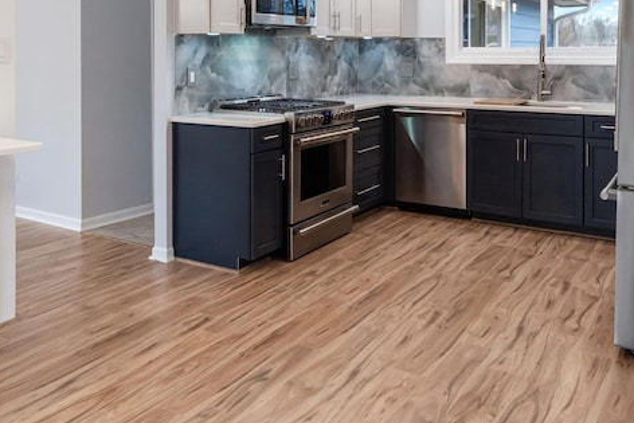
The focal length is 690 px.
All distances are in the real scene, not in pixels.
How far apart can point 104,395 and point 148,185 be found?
3.39 m

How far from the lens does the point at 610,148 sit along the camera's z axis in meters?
4.79

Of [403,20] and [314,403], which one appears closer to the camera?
[314,403]

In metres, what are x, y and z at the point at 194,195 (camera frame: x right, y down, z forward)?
(-0.77, -0.10, 4.37)

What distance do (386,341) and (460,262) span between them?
1429mm

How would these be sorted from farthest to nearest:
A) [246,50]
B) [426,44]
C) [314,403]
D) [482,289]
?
[426,44], [246,50], [482,289], [314,403]

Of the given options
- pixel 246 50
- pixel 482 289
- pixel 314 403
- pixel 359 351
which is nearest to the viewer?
pixel 314 403

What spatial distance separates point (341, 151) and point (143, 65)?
1.92 metres

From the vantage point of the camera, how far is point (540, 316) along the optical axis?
11.5 ft

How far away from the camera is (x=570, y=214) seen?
16.6ft

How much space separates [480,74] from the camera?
5.94 metres

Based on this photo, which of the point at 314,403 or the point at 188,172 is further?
the point at 188,172

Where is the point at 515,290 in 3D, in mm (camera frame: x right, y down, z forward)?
(1126, 450, 3916)

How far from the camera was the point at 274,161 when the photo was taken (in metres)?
4.32

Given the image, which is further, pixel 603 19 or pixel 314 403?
pixel 603 19

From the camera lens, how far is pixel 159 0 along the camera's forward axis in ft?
13.8

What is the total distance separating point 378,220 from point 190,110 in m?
1.84

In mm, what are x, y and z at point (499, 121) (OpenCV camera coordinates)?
(1397, -691, 5277)

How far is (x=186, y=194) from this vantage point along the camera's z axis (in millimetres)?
4408

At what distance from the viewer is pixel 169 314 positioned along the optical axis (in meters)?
3.55

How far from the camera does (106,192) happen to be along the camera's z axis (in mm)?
5509

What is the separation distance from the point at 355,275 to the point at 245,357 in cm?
130

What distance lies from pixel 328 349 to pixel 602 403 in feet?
3.80
